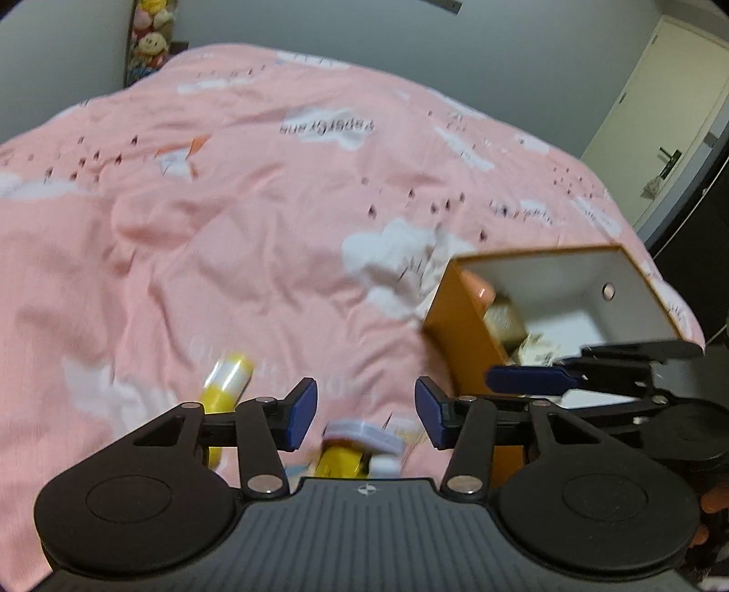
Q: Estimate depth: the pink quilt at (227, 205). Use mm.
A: ~331 mm
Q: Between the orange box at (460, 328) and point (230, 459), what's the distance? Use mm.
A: ~222 mm
